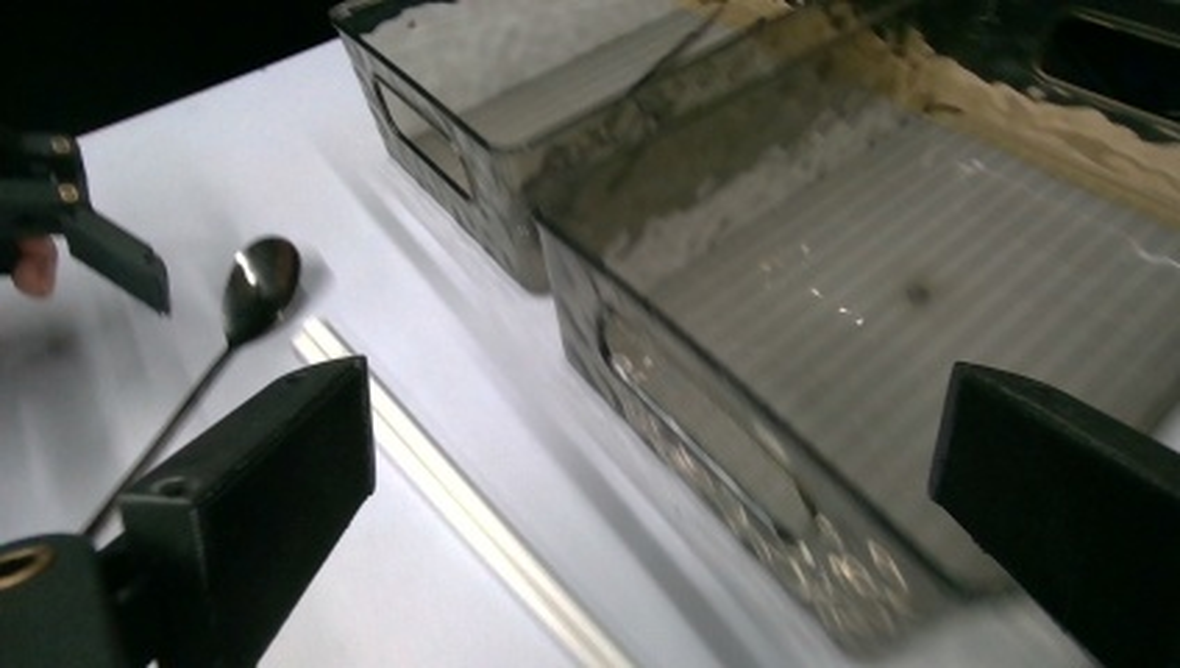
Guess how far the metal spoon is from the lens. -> around 26.2 cm
